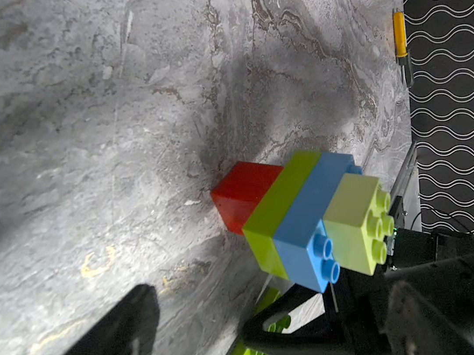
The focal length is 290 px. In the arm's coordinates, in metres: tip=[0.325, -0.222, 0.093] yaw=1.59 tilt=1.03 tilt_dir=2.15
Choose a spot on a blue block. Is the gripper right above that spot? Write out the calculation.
Blue block: pixel (297, 218)
Where the gripper would land: (135, 246)
Offset right in the image ≈ 0.048 m
Offset up in the image ≈ 0.012 m
Image right, in the arm's axes = (cos(yaw), sin(yaw)) = (cos(1.59), sin(1.59)) = (-0.019, 1.000)
Image up, in the arm's axes = (-sin(yaw), cos(yaw)) = (-1.000, -0.019)
Move = offset right * image right + offset up * image up = 0.048 * (-0.019, 1.000) + 0.012 * (-1.000, -0.019) = (-0.013, 0.048) m
New position = tip + move = (0.325, -0.222) + (-0.013, 0.048) = (0.312, -0.174) m
Length of the move = sqrt((-0.013)^2 + 0.048^2) = 0.050 m
Lined up (within 0.02 m)? 0.050 >= 0.02, so no
